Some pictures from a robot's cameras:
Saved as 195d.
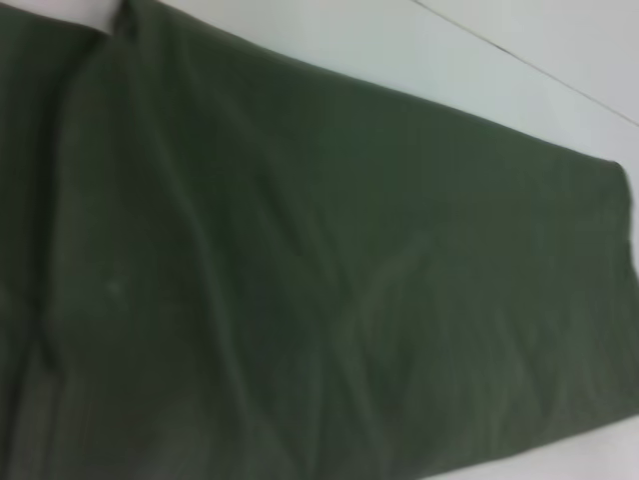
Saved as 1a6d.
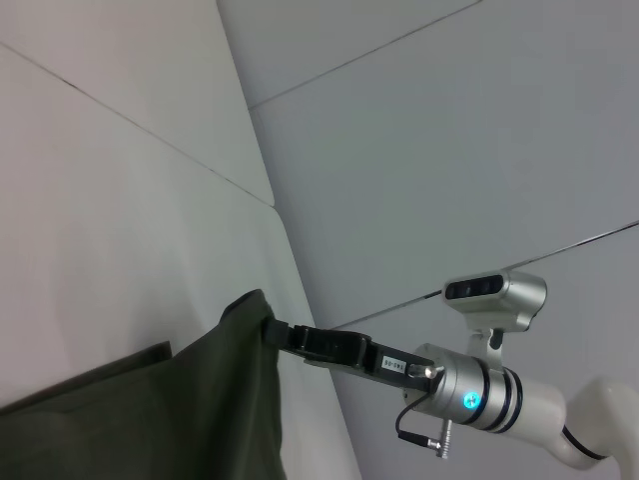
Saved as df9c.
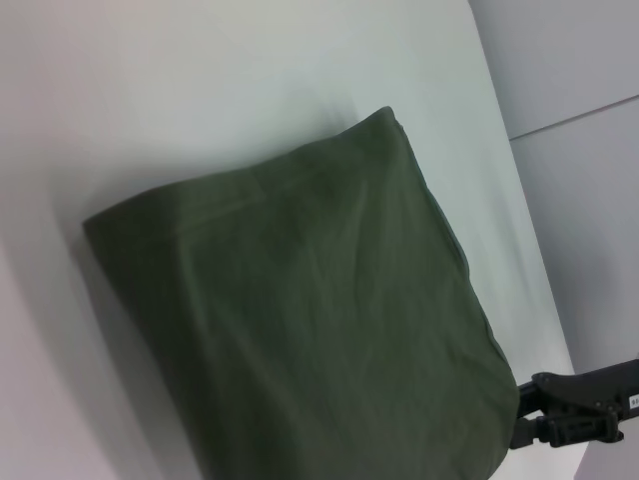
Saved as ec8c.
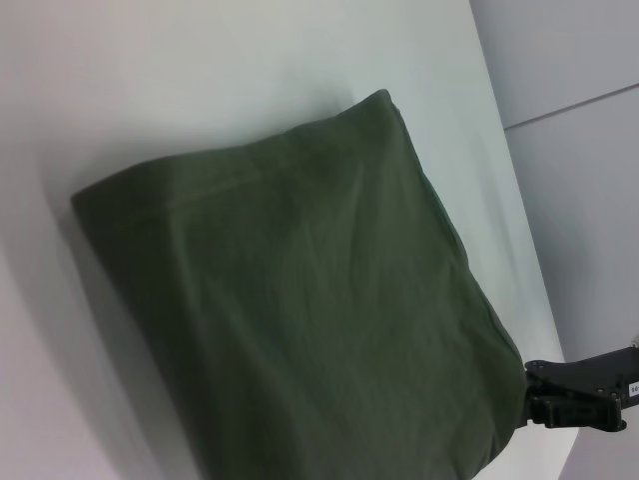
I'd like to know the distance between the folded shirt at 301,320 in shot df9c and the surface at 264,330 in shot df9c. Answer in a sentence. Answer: I get 2.5 centimeters.
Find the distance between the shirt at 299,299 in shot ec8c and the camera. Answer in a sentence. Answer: I'd estimate 27.0 centimeters.
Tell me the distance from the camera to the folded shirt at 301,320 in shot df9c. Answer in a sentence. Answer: The folded shirt at 301,320 in shot df9c sits about 27.0 centimeters away.
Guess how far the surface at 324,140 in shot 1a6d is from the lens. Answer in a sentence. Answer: The surface at 324,140 in shot 1a6d sits about 93.3 centimeters away.
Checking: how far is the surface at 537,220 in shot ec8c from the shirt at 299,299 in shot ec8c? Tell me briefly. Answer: Just about 60.9 centimeters.
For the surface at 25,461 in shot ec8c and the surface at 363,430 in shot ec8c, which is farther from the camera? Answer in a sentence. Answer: My answer is the surface at 363,430 in shot ec8c.
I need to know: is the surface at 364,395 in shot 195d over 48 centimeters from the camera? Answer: no
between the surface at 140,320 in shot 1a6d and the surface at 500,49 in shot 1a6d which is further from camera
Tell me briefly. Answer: The surface at 500,49 in shot 1a6d, I'd say.
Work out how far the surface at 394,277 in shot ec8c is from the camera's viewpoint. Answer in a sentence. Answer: I'd say 35.2 centimeters.
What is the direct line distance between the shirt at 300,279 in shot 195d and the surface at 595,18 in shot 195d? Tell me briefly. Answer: Straight line: 57.5 centimeters.
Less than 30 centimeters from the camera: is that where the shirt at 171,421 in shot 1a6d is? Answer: no
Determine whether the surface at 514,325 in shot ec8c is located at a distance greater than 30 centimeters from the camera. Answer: yes
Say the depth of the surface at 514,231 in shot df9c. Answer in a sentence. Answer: I'd estimate 70.5 centimeters.
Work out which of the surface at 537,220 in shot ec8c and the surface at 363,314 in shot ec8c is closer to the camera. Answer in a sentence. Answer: The surface at 363,314 in shot ec8c is in front.
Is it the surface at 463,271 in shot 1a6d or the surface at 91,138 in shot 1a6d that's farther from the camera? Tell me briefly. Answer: The surface at 463,271 in shot 1a6d, I'd say.
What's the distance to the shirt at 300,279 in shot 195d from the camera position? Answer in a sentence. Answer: The depth is 30.0 centimeters.
